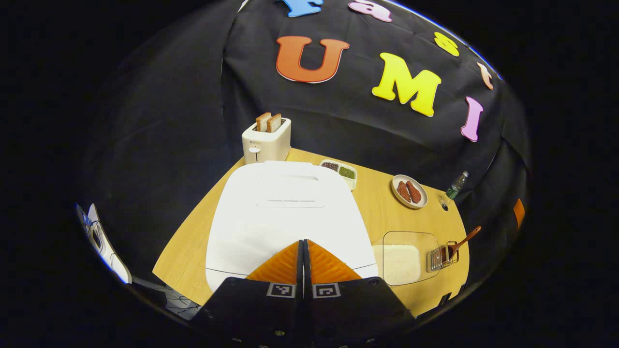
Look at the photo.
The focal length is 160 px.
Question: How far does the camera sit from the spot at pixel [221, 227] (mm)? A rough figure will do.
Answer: Roughly 171 mm from the viewpoint.

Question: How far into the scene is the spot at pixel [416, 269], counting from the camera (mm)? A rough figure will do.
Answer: 287 mm from the camera.

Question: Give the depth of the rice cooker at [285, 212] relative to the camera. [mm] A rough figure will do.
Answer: The depth is 215 mm.

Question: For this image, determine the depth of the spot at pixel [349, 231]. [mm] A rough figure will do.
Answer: Roughly 196 mm from the viewpoint.

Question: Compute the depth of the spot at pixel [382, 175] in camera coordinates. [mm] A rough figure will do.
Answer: The camera is 637 mm from the spot at pixel [382, 175].

